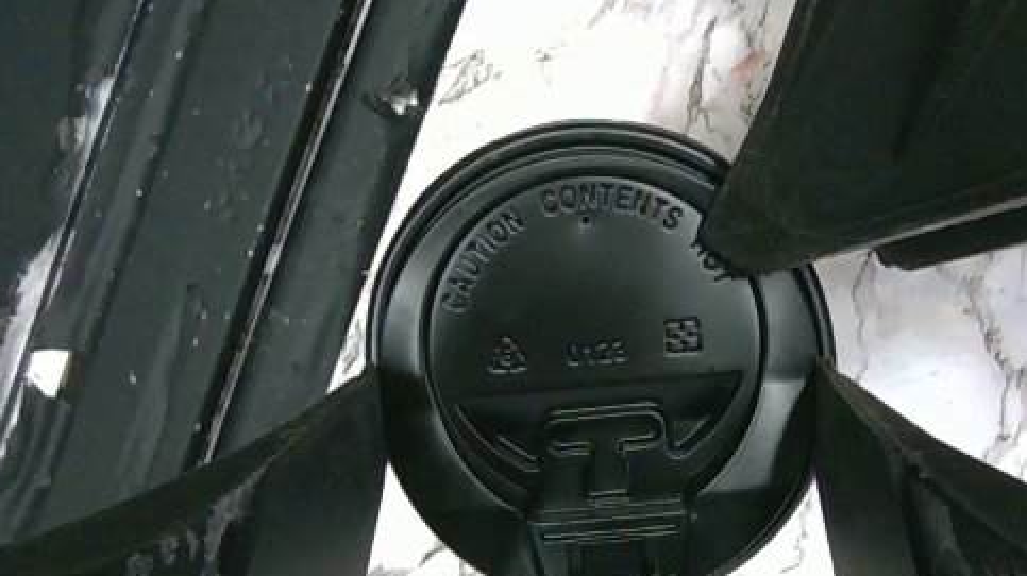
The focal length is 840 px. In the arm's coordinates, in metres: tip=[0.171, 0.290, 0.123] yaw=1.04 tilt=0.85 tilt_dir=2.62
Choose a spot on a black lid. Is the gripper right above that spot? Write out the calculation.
Black lid: pixel (598, 424)
Going straight down, the gripper lands at: (601, 399)
Offset right in the picture ≈ 0.000 m
Offset up in the picture ≈ -0.004 m
Picture right, in the arm's axes = (cos(yaw), sin(yaw)) = (cos(1.04), sin(1.04)) = (0.506, 0.862)
Picture up, in the arm's axes = (-sin(yaw), cos(yaw)) = (-0.862, 0.506)
Move = offset right × picture right + offset up × picture up = 0.000 × (0.506, 0.862) + (-0.004) × (-0.862, 0.506) = (0.003, -0.002) m
Goal = tip + move = (0.171, 0.290) + (0.003, -0.002) = (0.174, 0.288) m
Length of the move = √(0.003² + (-0.002)²) = 0.004 m
Lined up (within 0.02 m)? 0.004 < 0.02, so yes
